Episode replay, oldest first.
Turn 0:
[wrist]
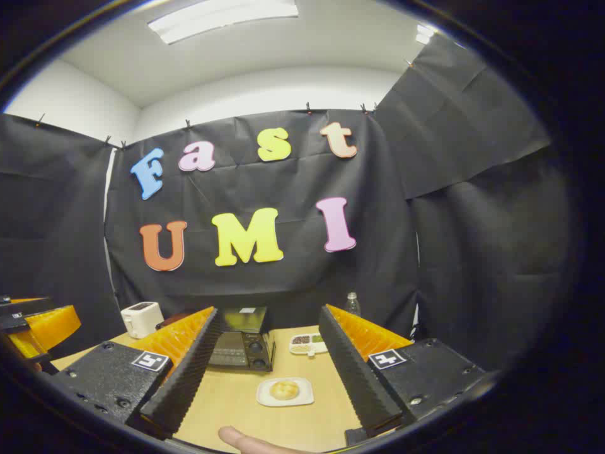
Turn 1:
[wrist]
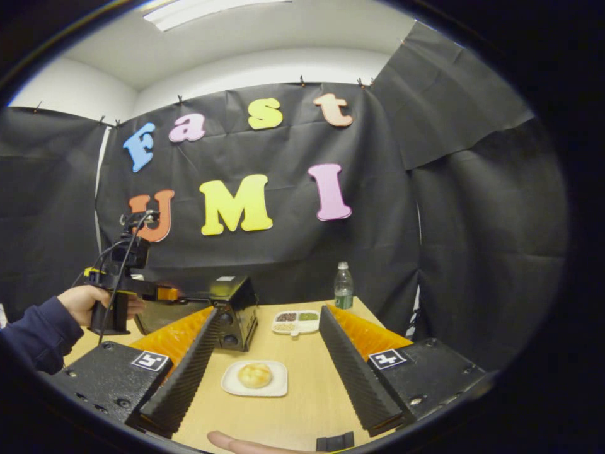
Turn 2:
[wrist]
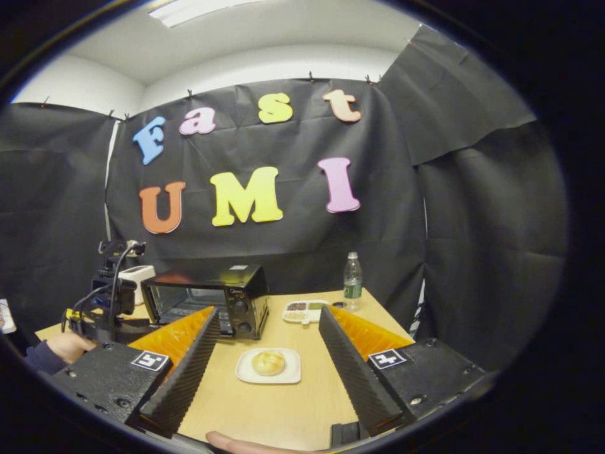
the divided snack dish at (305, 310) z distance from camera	631 millimetres
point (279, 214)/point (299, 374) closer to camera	point (299, 374)
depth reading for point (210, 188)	936 millimetres
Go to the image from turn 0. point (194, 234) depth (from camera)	952 millimetres
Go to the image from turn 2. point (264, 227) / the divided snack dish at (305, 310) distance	488 millimetres
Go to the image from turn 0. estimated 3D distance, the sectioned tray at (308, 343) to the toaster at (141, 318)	744 millimetres
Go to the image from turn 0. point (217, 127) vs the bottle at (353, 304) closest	the bottle at (353, 304)
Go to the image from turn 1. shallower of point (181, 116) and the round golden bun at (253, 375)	the round golden bun at (253, 375)
